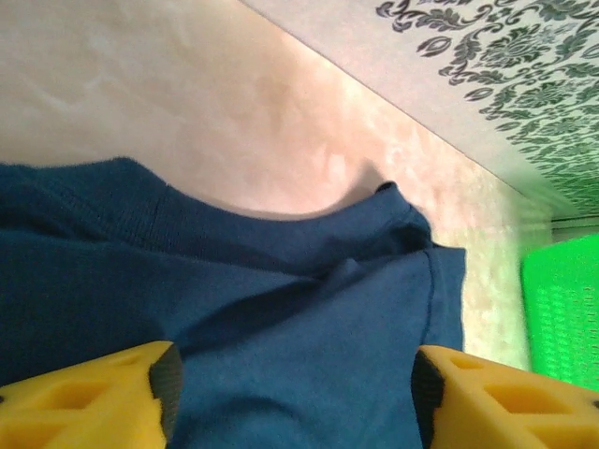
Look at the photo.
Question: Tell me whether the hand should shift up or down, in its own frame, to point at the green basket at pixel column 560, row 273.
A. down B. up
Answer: A

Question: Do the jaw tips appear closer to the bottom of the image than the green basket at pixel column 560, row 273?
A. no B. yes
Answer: B

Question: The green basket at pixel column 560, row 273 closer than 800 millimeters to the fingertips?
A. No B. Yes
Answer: B

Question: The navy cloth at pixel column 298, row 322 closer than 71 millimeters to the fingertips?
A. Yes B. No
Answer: A

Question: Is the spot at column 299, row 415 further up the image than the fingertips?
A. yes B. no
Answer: B

